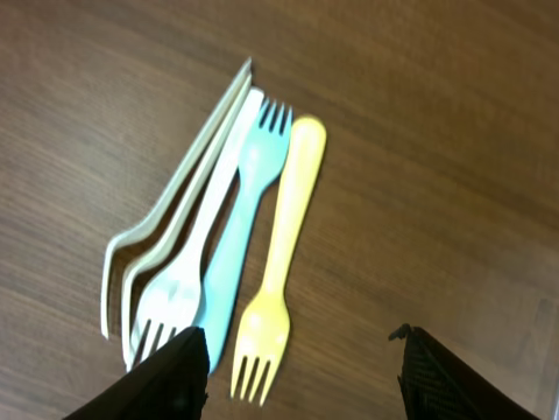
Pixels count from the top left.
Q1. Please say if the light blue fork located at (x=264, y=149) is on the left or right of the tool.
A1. Left!

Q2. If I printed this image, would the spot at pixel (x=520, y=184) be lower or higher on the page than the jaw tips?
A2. In the image, the spot at pixel (x=520, y=184) appears higher than the jaw tips.

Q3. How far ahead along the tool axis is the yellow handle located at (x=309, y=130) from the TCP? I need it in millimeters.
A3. Approx. 151 millimeters.

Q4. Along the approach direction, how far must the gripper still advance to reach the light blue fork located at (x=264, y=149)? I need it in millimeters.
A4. 136 millimeters ahead.

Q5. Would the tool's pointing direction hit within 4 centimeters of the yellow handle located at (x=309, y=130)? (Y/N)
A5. Y

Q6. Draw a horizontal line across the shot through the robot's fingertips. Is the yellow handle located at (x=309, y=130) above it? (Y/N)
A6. Y.

